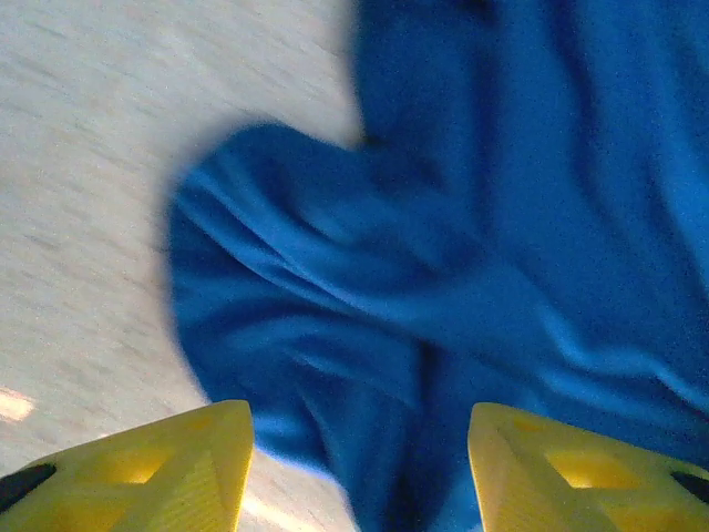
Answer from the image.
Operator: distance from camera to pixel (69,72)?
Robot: 15.0 cm.
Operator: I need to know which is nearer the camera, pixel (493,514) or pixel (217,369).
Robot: Pixel (493,514).
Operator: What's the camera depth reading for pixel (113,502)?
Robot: 5.7 cm.
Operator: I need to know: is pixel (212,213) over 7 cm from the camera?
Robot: Yep.
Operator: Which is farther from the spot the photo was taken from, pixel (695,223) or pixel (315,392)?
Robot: Pixel (695,223).
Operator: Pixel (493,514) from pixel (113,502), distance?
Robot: 6.4 cm.
